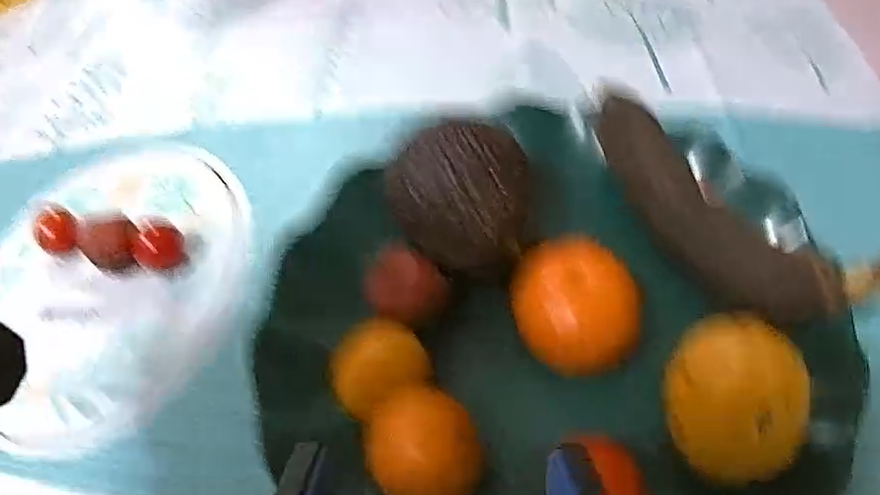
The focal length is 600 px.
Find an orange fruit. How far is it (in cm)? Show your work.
Position in the image: (575, 296)
Edges: (555, 240), (599, 372)
Apparent size = √((599 - 555)² + (372 - 240)²) = 139 px
Physical size ≈ 4.9 cm
Depth = focal length · physical size / apparent size = 600 · 4.9 / 139 = 21.2 cm
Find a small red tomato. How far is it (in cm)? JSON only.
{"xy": [160, 243], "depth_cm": 27.2}
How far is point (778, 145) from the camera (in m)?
0.289
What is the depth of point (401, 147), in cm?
23.0
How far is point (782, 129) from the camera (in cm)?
29.5
